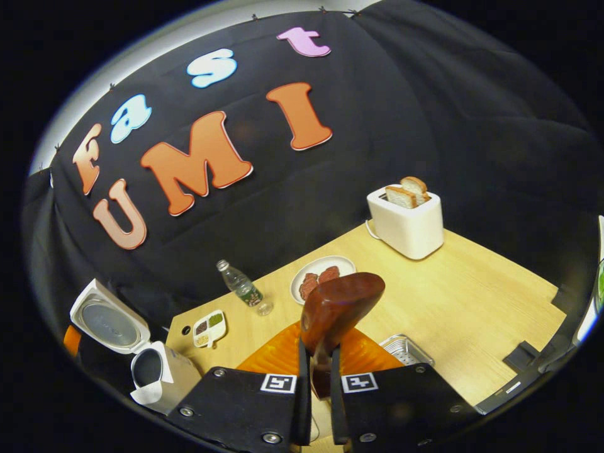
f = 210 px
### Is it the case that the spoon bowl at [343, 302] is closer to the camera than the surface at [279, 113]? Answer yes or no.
yes

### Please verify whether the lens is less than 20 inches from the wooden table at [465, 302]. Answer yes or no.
yes

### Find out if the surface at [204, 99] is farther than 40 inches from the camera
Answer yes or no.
no

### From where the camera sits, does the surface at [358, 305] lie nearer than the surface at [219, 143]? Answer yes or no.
yes

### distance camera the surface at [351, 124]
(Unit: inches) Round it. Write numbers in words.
twenty-six inches

